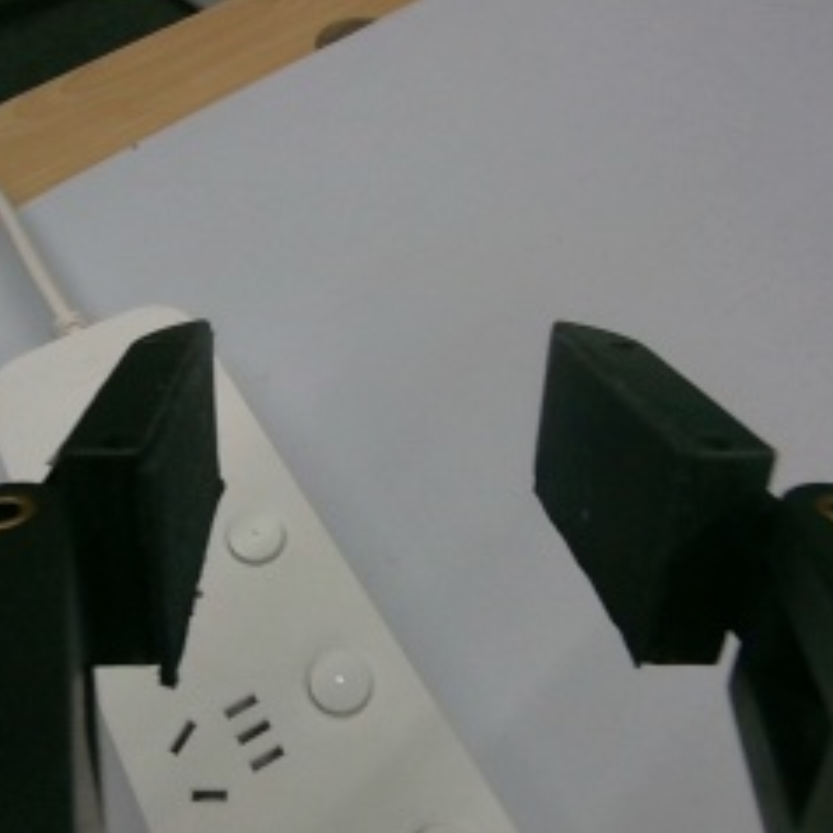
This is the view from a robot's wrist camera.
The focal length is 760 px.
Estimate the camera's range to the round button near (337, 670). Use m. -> 0.173 meters
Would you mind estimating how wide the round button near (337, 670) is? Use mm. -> 14 millimeters
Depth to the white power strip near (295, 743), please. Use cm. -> 16.7 centimeters
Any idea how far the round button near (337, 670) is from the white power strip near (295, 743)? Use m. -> 0.018 meters
